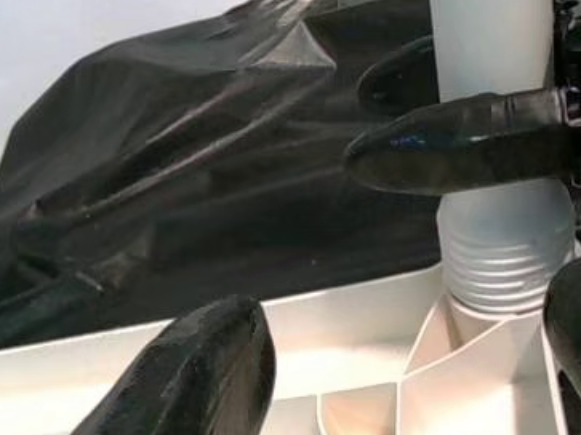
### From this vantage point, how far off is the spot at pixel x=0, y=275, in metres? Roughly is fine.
approximately 0.40 m

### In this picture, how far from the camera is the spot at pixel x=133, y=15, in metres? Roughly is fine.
approximately 0.72 m

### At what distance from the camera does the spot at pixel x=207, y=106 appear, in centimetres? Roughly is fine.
approximately 48 cm

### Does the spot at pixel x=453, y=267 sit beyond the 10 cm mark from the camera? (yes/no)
yes

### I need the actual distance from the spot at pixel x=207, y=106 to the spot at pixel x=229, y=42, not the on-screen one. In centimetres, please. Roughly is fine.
approximately 10 cm

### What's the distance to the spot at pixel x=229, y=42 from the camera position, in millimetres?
approximately 555 mm

